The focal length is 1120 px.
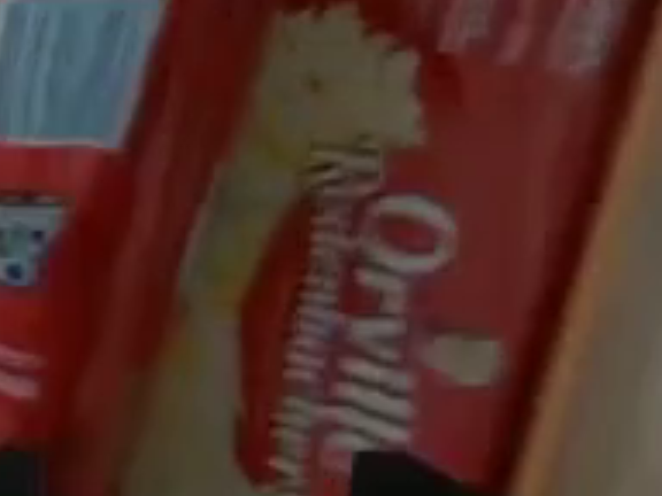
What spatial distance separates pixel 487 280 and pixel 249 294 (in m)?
0.046

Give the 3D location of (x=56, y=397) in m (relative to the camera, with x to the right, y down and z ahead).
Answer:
(-0.046, 0.025, 0.181)

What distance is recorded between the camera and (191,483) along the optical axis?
0.707 ft

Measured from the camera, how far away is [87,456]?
192 millimetres

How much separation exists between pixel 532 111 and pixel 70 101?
0.087 metres

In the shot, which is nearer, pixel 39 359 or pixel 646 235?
pixel 39 359

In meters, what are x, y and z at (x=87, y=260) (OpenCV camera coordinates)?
(-0.040, 0.002, 0.182)

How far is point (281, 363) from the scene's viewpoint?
0.219 metres

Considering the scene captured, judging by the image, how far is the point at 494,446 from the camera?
20.7cm

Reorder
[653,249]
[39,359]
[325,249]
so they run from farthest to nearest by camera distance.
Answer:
1. [653,249]
2. [325,249]
3. [39,359]

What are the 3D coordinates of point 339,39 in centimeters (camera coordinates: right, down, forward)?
(0.1, -4.2, 23.2)

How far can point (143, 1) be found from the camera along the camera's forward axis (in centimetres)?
18.6

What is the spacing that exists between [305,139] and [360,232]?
0.023 m

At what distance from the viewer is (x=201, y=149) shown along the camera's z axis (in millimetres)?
212

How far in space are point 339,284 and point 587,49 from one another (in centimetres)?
6.2

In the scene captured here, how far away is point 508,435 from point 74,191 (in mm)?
89

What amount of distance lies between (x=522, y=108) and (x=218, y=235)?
0.063 metres

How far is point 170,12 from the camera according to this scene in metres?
0.186

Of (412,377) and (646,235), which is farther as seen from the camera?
(646,235)

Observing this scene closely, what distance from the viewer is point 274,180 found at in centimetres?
22.9

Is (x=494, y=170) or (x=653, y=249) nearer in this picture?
(x=494, y=170)

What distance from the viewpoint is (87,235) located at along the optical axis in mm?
181

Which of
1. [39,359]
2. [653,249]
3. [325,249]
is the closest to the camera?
[39,359]
